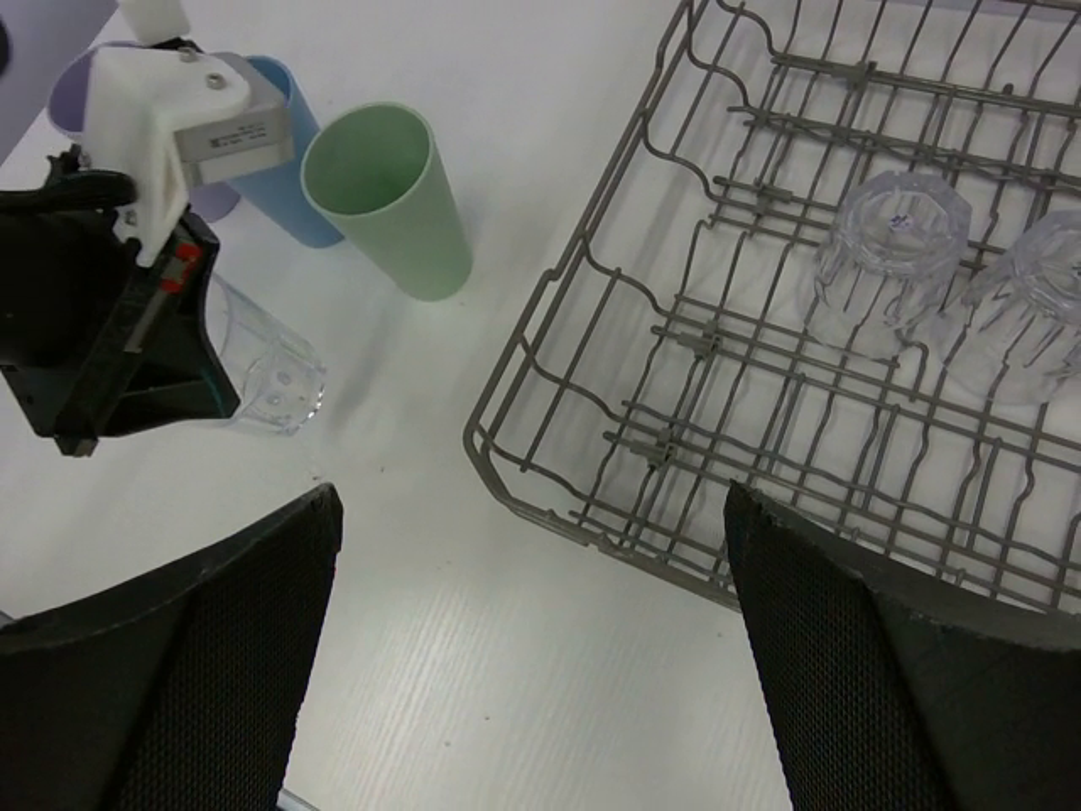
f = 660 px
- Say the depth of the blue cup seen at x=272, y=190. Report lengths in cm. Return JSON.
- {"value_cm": 46.2}
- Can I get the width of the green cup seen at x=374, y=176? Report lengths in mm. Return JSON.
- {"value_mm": 76}
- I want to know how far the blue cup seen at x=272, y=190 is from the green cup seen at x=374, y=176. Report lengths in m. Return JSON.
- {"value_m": 0.074}
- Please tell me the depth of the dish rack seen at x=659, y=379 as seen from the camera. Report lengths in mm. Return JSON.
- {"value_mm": 448}
